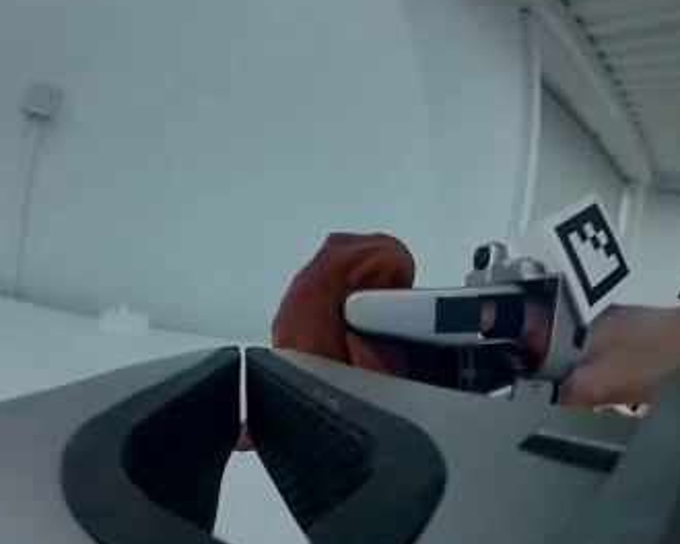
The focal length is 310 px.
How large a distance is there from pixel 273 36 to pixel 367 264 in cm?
81.9

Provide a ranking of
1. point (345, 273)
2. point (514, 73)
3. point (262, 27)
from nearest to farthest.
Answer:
1. point (345, 273)
2. point (262, 27)
3. point (514, 73)

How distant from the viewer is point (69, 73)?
1.417 feet

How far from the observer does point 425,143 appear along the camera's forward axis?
1104 mm

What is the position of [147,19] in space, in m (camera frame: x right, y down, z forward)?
(-0.437, -0.619, 0.493)

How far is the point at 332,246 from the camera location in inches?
8.56

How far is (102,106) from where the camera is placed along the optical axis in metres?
0.505

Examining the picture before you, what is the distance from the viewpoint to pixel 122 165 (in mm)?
577

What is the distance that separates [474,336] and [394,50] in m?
1.083

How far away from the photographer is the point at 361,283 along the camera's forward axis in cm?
20.7

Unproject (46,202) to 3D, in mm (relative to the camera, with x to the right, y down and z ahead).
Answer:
(-674, -133, 497)

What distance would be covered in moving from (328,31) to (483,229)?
3.541ft

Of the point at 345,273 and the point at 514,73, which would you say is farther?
the point at 514,73

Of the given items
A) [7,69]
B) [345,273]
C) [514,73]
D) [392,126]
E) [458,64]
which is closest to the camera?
[345,273]

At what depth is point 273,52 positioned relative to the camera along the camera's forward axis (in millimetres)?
703

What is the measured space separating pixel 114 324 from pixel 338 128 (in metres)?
0.799

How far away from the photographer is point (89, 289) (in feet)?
2.006

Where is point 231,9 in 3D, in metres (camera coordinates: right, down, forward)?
(-0.243, -0.697, 0.602)

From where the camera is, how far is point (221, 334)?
0.841m

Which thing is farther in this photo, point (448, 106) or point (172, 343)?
point (448, 106)

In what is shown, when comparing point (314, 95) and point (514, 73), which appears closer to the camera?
point (314, 95)

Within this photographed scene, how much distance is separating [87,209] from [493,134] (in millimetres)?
1615

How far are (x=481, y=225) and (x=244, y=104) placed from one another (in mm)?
1166
